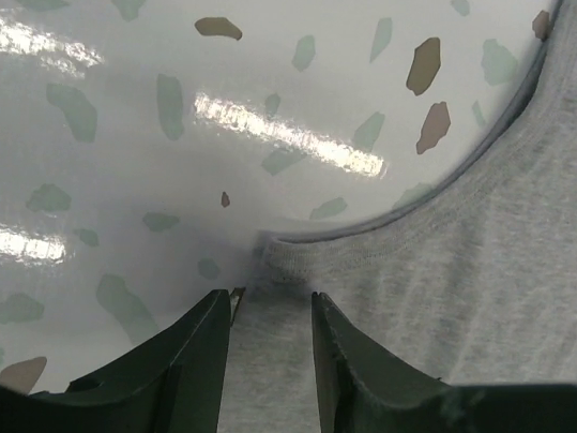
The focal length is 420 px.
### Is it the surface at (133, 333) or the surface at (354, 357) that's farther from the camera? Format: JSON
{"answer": "surface at (133, 333)"}

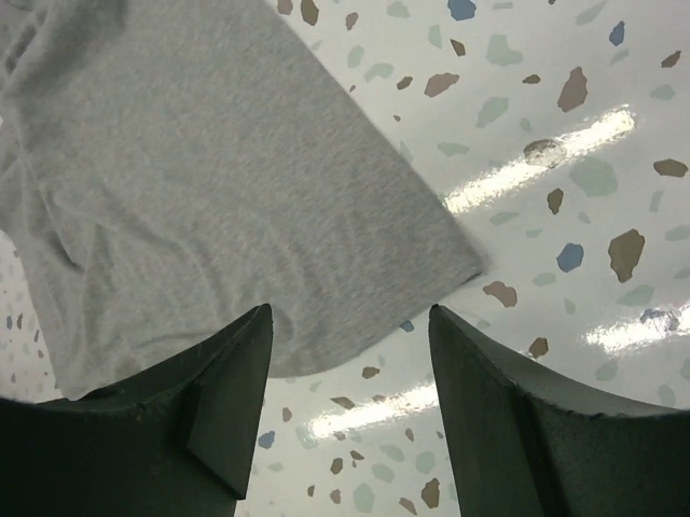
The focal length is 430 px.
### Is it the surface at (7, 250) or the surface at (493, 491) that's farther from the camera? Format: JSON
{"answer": "surface at (7, 250)"}

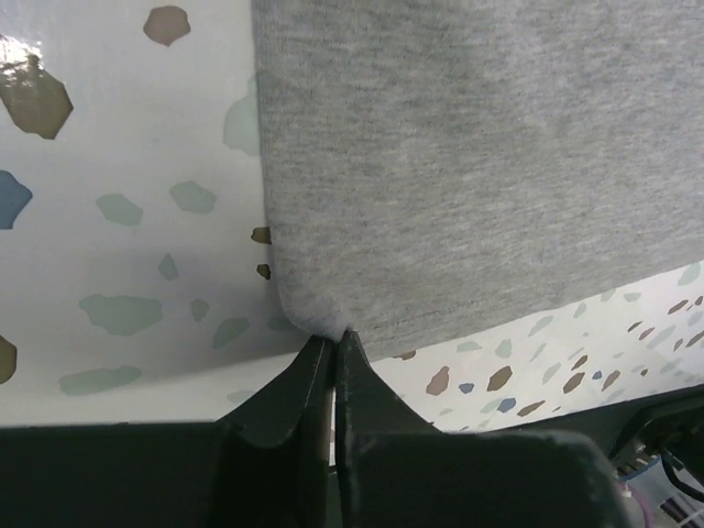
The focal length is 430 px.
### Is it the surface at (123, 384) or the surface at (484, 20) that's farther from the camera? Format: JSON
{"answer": "surface at (123, 384)"}

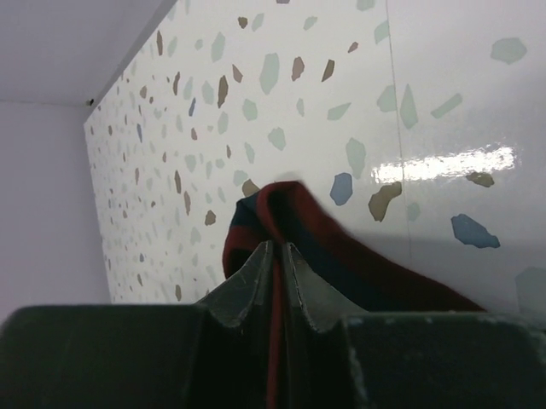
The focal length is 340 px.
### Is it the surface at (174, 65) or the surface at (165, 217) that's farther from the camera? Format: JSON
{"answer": "surface at (165, 217)"}

